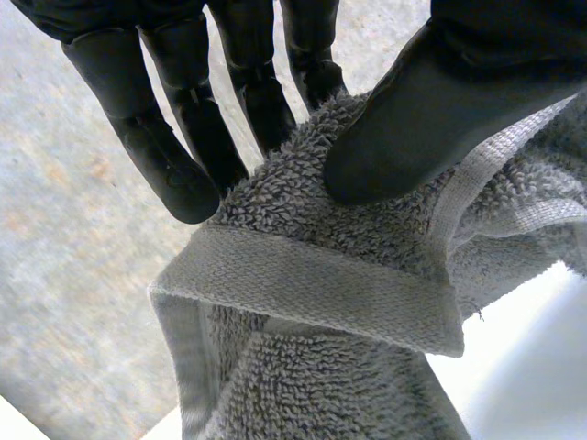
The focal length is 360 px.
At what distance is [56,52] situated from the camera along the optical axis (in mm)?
559

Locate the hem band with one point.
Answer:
[312, 289]

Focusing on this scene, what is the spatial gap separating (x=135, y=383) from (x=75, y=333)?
0.436 feet

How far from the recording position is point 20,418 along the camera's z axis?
548 millimetres

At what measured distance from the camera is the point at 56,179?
567 millimetres

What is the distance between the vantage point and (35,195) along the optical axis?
55.8cm

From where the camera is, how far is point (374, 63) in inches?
30.08

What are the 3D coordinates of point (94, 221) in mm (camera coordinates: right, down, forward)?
(-329, -3, 590)

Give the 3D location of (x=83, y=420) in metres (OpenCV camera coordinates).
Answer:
(-0.352, 0.329, 0.594)

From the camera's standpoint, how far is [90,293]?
23.32 inches

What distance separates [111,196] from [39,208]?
0.104m

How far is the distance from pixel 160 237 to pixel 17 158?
0.241 meters

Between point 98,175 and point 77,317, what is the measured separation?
23.6cm

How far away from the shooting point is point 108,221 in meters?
0.597

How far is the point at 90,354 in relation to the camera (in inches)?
23.42
